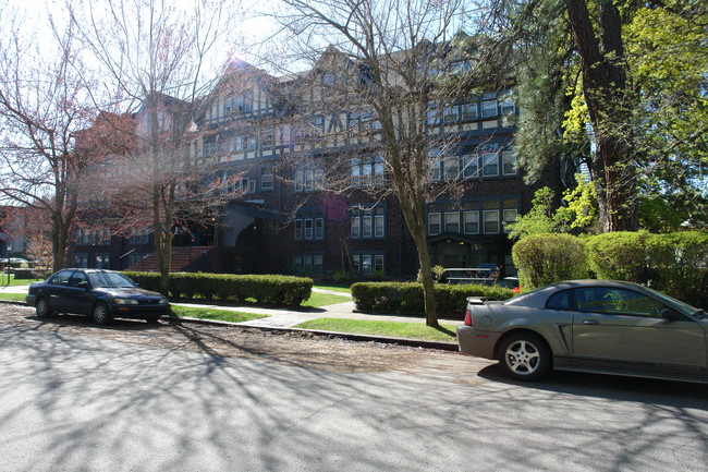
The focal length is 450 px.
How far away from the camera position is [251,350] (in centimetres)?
855

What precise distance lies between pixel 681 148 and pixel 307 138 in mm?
9234

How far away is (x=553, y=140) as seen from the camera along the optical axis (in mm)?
15297

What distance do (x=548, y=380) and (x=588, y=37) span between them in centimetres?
898

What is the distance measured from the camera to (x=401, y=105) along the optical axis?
406 inches

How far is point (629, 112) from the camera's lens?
1059 cm

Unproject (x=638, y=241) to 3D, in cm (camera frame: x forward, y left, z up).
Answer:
(957, -601, -11)

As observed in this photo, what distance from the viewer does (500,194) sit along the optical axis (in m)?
24.5

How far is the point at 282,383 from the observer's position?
6023 millimetres

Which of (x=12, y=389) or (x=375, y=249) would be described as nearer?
(x=12, y=389)

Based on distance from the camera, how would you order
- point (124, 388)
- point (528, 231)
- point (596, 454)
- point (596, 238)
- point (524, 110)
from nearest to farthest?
point (596, 454) → point (124, 388) → point (596, 238) → point (524, 110) → point (528, 231)

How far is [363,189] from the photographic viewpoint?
13.7m

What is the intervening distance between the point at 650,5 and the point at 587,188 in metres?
6.96

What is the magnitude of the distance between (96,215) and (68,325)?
1973 centimetres

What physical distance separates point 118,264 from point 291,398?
34.5 m

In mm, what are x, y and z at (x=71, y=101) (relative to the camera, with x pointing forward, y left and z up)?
(16109, 10040, 4759)

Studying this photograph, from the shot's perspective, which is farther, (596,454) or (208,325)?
(208,325)

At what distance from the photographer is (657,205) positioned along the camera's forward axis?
18969 mm

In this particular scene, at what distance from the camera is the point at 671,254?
9.45 metres

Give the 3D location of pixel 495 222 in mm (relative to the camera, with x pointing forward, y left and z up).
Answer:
(24688, -7679, 712)

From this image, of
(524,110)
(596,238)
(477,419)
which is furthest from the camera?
(524,110)

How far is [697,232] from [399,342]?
262 inches

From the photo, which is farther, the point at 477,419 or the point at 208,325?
the point at 208,325
